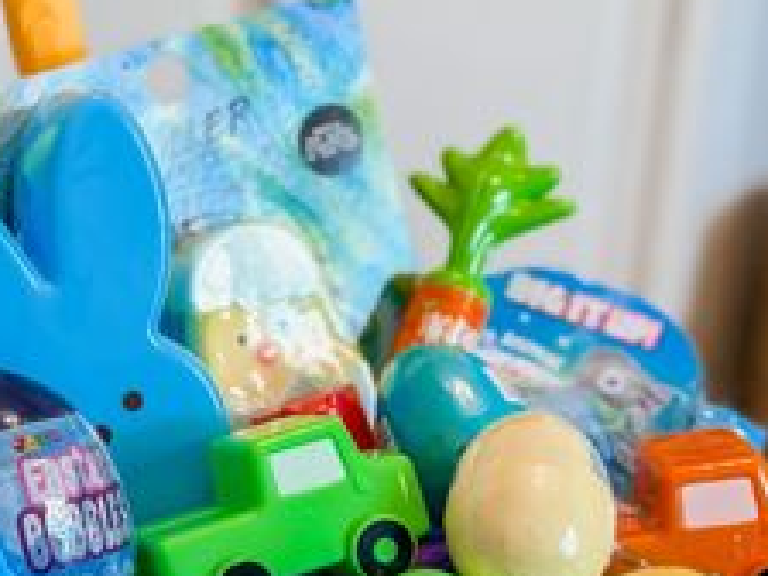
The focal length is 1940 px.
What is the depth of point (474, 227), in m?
0.639
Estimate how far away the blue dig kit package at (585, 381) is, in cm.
61.9
